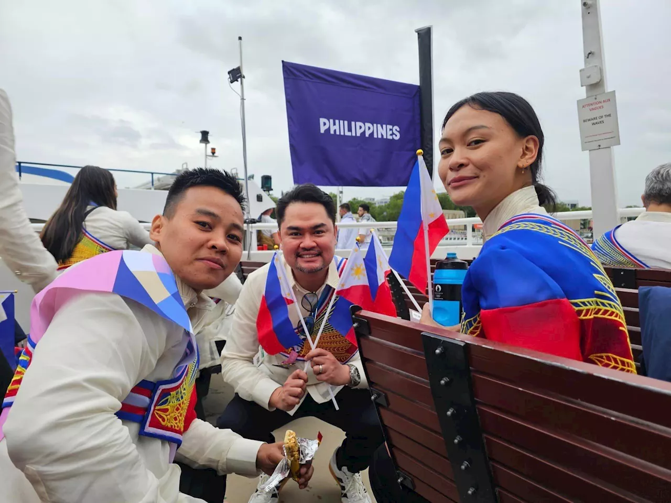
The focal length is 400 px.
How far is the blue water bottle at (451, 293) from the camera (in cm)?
123.9
